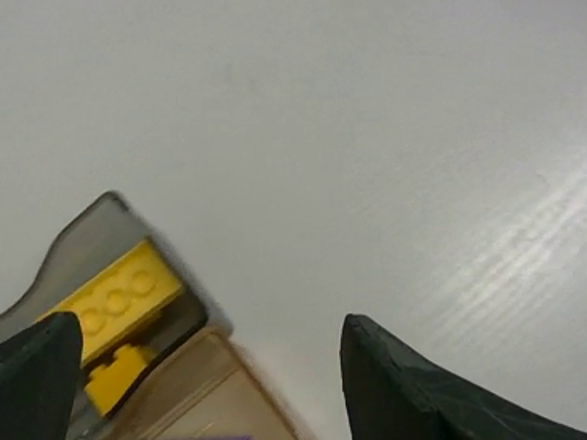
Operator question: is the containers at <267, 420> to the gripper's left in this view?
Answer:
no
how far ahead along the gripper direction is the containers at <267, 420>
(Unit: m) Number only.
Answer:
0.054
